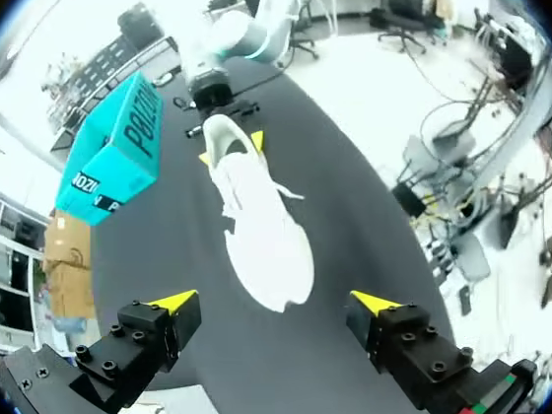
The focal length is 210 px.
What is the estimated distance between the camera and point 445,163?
712mm

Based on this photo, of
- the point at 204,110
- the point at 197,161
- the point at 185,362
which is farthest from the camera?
the point at 197,161

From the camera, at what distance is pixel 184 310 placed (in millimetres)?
90

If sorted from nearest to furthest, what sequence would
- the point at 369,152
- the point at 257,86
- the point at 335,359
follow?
the point at 335,359
the point at 257,86
the point at 369,152

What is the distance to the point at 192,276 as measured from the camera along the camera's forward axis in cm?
31.6

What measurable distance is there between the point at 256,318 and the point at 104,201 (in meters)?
0.448

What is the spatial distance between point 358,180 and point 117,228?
54.0 centimetres

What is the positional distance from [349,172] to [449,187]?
903 mm

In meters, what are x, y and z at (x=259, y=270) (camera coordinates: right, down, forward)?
(-0.020, 0.076, 0.242)

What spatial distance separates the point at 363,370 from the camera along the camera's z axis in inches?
8.08

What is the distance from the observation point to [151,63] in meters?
2.110

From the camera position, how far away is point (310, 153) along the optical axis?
0.360m

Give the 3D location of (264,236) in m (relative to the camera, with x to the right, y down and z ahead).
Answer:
(-0.013, 0.034, 0.244)

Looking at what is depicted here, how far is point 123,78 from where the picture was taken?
2.048 meters

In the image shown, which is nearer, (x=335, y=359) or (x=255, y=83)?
(x=335, y=359)

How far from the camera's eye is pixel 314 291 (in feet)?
0.883

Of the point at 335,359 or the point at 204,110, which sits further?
the point at 204,110

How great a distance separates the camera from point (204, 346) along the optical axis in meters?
0.264

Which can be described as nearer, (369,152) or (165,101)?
(165,101)

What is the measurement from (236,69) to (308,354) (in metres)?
0.749

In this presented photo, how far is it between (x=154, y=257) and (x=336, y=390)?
0.392 meters

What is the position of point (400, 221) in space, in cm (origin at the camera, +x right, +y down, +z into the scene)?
(19.2, 2.0, 27.9)

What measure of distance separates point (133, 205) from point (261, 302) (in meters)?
0.391
